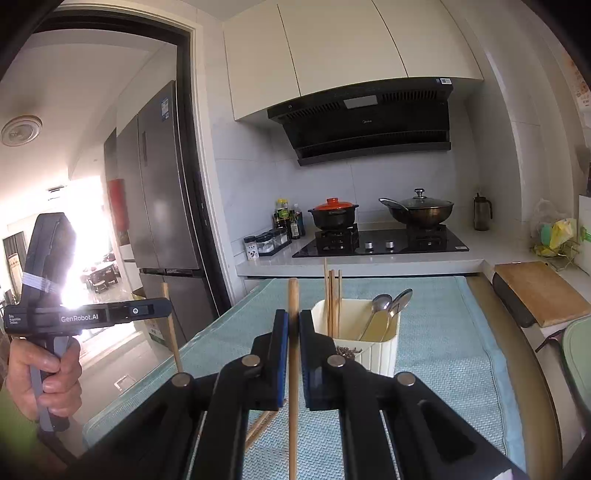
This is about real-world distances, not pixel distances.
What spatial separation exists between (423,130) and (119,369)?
304.5 cm

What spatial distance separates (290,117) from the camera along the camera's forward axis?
997 mm

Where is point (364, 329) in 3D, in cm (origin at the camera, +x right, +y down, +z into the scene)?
(13.9, 14.0, 40.4)

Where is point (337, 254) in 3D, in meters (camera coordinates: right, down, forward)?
(0.188, -0.004, 0.923)

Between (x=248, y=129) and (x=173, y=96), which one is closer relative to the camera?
(x=173, y=96)

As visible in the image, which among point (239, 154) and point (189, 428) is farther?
point (239, 154)

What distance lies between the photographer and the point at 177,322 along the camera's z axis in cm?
137.3

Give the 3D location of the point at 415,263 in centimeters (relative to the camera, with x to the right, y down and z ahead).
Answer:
(42.3, 2.7, 69.7)

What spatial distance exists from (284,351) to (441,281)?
0.74m

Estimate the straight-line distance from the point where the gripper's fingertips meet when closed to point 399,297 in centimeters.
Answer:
31.3

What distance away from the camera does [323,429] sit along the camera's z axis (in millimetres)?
278

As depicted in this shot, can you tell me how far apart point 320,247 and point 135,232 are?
4.177 feet

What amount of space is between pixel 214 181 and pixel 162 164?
388 mm

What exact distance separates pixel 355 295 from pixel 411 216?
43.0 centimetres

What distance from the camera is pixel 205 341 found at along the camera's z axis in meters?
0.57

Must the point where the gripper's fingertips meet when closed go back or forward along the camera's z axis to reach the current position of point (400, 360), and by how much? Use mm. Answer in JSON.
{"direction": "forward", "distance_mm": 257}

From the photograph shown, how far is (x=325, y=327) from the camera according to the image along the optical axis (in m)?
0.43

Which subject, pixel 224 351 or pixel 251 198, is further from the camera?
pixel 251 198

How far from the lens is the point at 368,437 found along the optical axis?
4.4 cm

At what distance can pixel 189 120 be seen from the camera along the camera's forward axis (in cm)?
81.4

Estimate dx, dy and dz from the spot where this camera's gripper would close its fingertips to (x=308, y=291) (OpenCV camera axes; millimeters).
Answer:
(56, 87, 648)

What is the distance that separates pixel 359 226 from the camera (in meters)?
1.30

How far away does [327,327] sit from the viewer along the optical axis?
42.0 centimetres

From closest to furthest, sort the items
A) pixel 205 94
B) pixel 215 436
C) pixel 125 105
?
pixel 215 436
pixel 205 94
pixel 125 105

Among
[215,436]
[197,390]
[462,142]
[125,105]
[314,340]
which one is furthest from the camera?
[125,105]

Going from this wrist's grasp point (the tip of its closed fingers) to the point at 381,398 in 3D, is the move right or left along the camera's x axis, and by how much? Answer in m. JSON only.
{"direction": "right", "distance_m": 0.030}

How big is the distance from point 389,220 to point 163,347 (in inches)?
85.96
